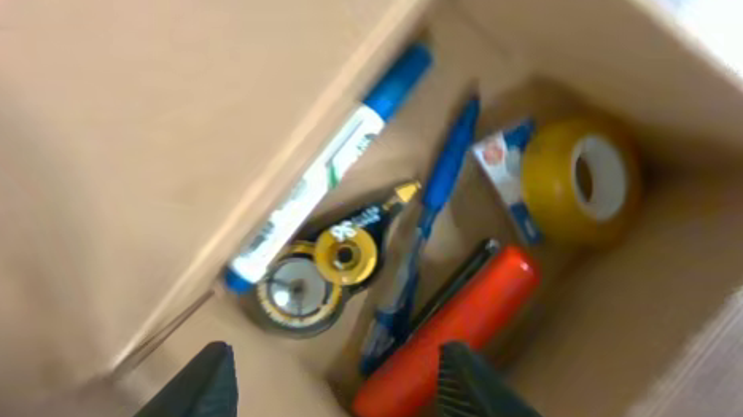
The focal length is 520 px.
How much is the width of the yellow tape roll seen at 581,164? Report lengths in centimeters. roughly 5.2 cm
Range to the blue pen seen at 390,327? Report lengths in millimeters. I'd estimate 251 mm.
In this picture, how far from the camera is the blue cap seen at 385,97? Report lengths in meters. 0.236 m from the camera.
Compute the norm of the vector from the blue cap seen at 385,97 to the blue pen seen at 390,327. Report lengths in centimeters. Close to 11.0 cm.
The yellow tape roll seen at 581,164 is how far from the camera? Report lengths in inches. Maybe 8.9 in.
